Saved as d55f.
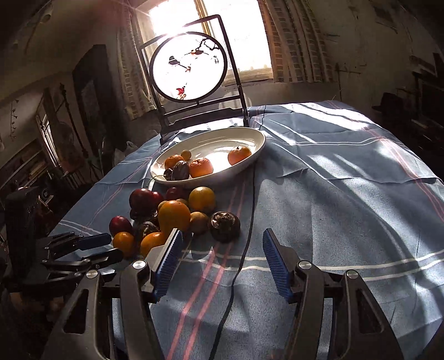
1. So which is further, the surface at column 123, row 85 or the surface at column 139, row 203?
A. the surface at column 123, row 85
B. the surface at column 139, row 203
A. the surface at column 123, row 85
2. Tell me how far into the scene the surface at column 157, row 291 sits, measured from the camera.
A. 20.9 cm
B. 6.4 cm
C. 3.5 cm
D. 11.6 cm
B. 6.4 cm
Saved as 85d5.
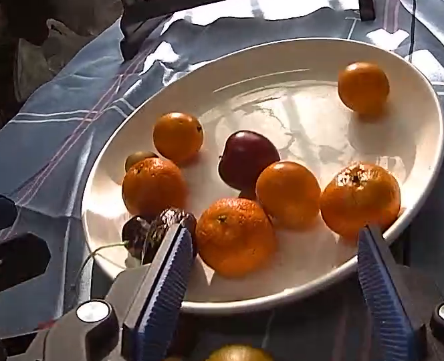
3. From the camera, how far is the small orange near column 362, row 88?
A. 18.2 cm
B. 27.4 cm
B. 27.4 cm
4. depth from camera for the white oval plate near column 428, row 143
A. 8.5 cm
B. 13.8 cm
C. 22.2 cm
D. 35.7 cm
C. 22.2 cm
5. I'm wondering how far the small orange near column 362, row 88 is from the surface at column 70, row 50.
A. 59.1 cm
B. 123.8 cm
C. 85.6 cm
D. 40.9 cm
B. 123.8 cm
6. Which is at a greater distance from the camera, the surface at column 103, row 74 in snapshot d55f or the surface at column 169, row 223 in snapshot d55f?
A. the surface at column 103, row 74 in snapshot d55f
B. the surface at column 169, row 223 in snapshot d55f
A. the surface at column 103, row 74 in snapshot d55f
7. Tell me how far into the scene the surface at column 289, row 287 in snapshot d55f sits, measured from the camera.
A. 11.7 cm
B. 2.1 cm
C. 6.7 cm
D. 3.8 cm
C. 6.7 cm
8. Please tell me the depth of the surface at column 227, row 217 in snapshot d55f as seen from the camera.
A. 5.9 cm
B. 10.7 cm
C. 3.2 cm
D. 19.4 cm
D. 19.4 cm
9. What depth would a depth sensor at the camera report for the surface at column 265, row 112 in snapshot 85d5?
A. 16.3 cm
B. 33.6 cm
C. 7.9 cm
B. 33.6 cm
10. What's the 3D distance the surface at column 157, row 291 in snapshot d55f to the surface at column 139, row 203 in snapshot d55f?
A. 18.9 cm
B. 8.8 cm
A. 18.9 cm
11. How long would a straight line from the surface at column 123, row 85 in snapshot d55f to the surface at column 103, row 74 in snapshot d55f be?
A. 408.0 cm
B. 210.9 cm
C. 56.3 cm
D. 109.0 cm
C. 56.3 cm
